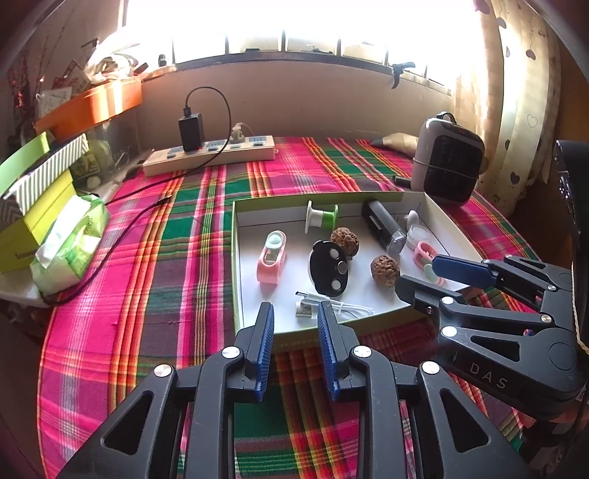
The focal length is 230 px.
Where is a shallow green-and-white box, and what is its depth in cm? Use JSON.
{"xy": [256, 217], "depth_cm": 23.8}
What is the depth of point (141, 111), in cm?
39.6
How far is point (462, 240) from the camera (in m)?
0.203
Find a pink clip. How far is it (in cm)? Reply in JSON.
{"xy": [271, 263], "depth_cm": 18.6}
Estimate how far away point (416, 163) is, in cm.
28.9
